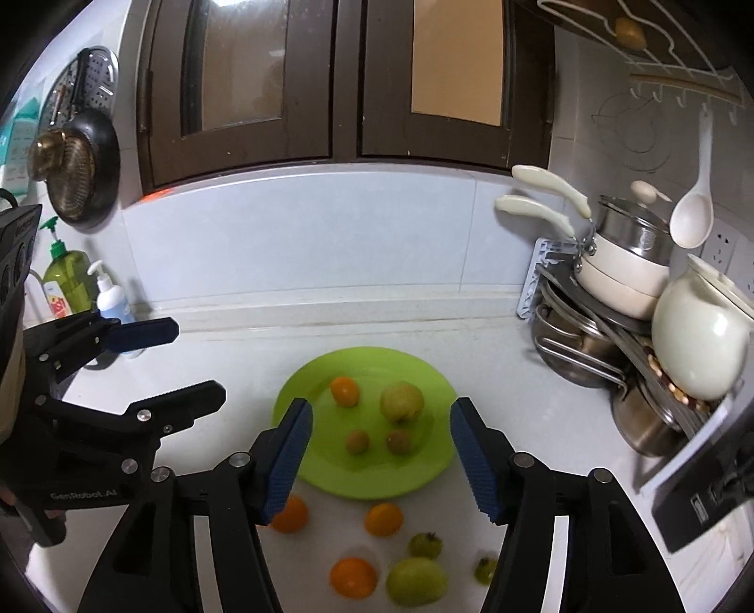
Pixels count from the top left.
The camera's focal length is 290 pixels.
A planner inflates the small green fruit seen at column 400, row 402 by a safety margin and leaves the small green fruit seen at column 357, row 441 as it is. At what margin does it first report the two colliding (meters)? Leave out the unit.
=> 0.031
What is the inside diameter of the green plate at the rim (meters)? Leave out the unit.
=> 0.198
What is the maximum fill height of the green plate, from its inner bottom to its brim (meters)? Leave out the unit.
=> 0.016
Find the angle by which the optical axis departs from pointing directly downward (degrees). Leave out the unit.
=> 58
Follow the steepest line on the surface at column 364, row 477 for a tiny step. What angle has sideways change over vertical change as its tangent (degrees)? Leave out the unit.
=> 72
